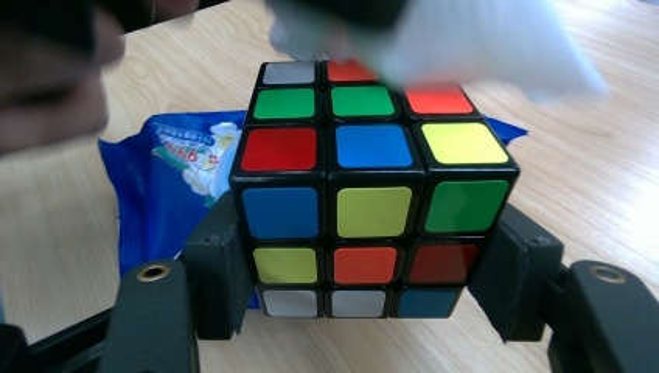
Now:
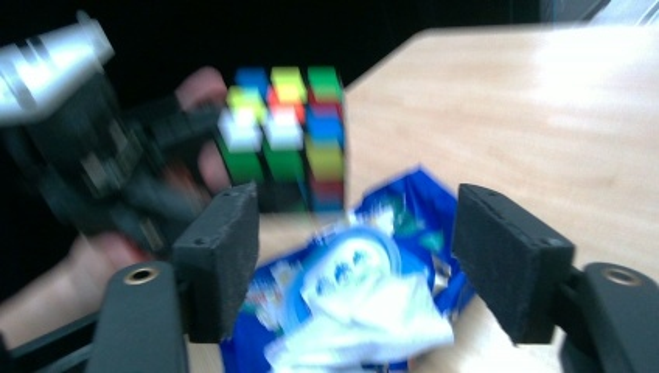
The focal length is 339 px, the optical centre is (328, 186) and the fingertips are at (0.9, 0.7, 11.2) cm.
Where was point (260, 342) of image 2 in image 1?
[185, 202]
